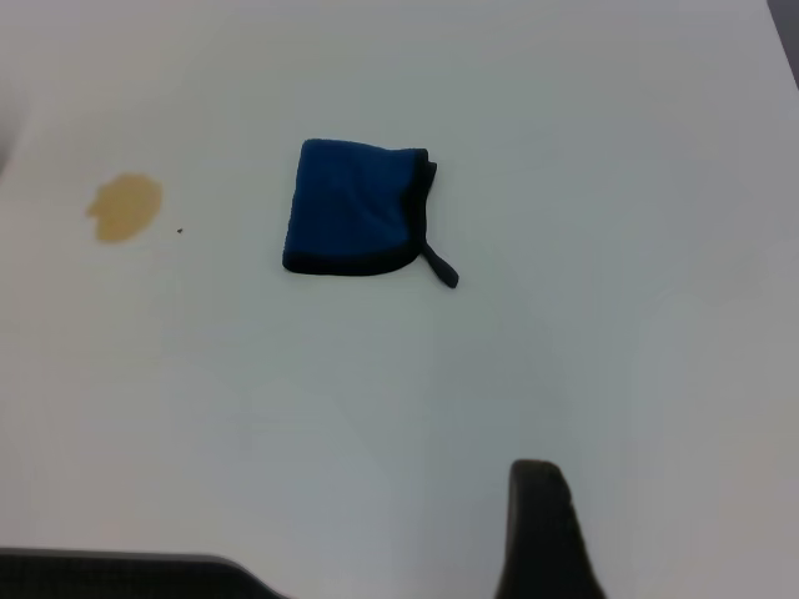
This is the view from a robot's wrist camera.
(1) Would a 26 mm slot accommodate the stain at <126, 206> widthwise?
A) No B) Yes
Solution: A)
